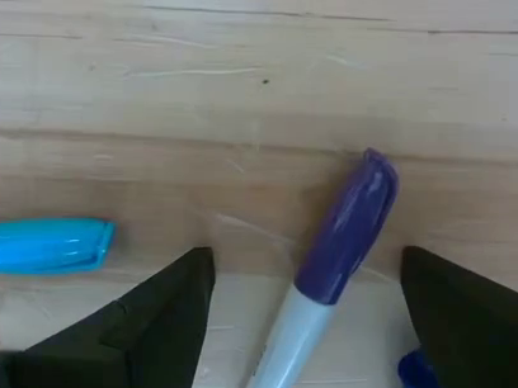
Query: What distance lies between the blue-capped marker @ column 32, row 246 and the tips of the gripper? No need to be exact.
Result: 3 inches
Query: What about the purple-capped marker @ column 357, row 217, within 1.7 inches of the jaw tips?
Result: yes
